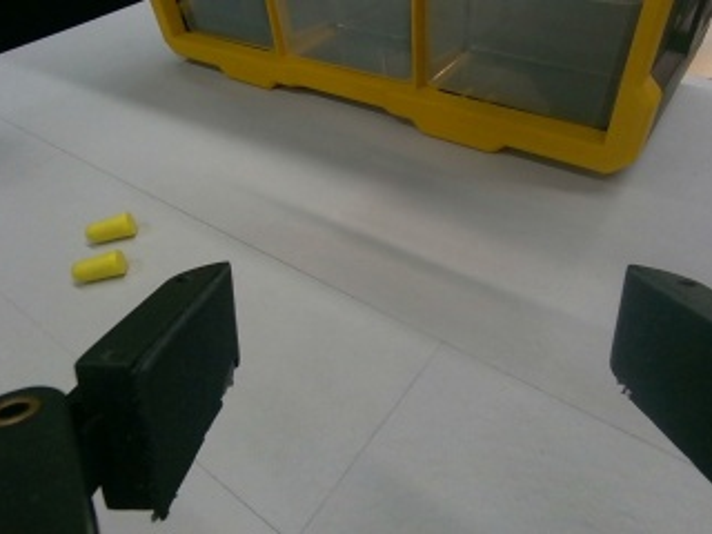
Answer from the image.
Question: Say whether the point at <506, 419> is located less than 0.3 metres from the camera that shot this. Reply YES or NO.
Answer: YES

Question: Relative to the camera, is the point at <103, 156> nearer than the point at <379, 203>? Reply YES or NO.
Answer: NO

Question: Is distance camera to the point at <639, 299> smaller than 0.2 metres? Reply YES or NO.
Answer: YES

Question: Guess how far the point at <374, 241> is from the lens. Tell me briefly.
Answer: The camera is 0.251 metres from the point at <374, 241>.

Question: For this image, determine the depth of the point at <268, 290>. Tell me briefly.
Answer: 0.236 metres or so.

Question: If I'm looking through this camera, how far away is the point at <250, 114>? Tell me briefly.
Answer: I'd say 0.361 metres.

